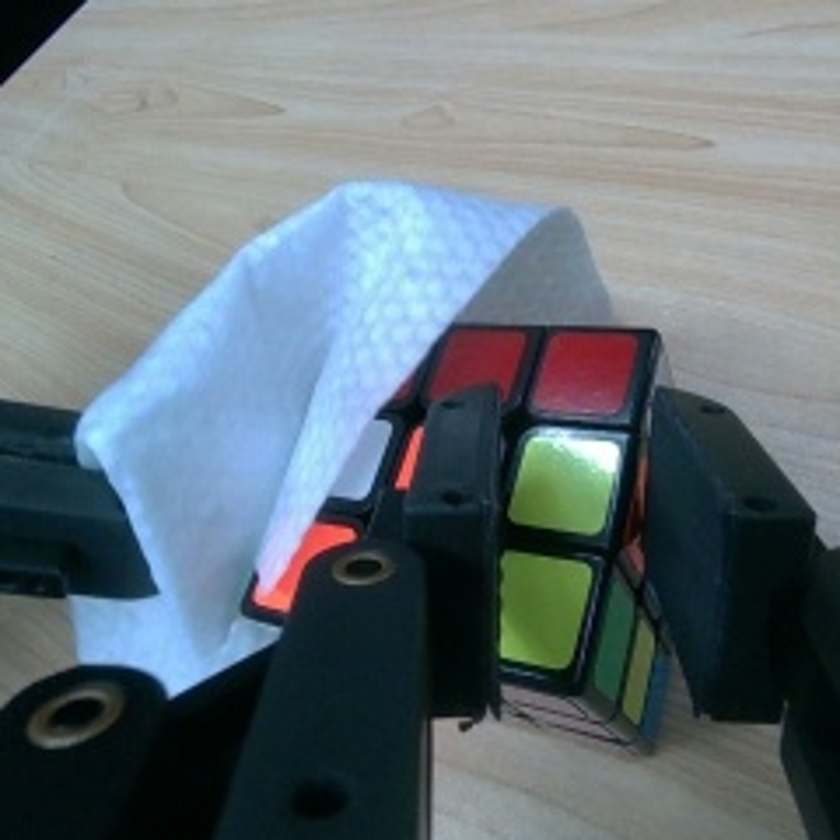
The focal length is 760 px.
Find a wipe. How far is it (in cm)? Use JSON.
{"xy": [218, 435], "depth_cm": 11.6}
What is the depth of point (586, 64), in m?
0.249
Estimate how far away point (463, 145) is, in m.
0.249
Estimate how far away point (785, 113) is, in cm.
20.7
